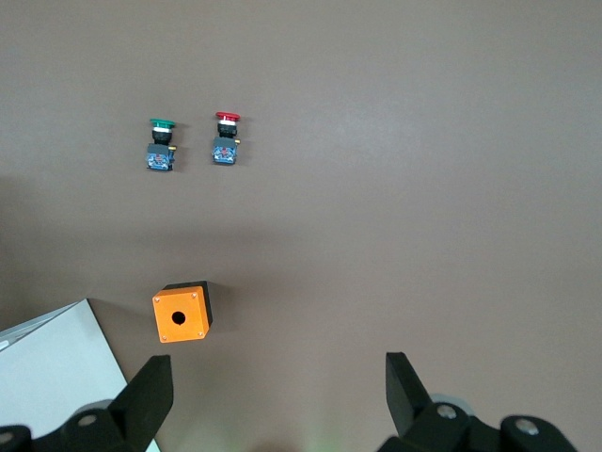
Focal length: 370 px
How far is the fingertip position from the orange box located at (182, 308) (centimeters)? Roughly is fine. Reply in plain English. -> Measured from the fingertips, the orange box located at (182, 308) is 45 centimeters away.
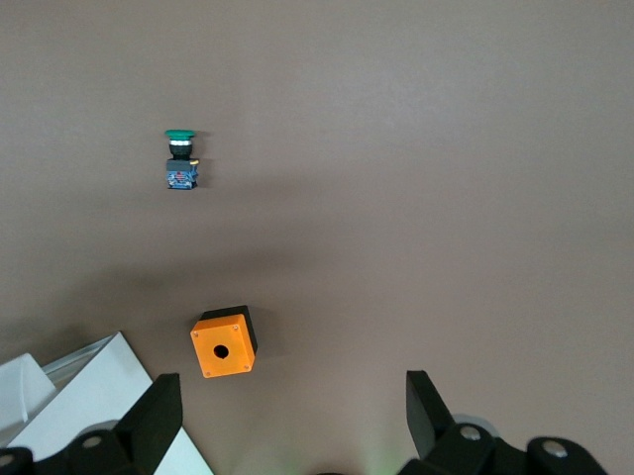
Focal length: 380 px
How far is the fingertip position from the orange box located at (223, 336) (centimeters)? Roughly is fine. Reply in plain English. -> Measured from the fingertips, the orange box located at (223, 336) is 40 centimeters away.
